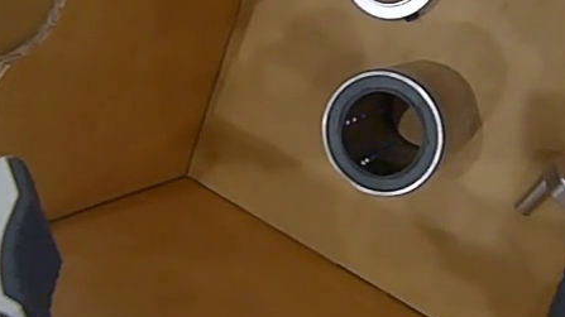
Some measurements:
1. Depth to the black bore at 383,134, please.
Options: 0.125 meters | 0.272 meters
0.272 meters
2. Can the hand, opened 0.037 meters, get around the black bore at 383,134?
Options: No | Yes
No
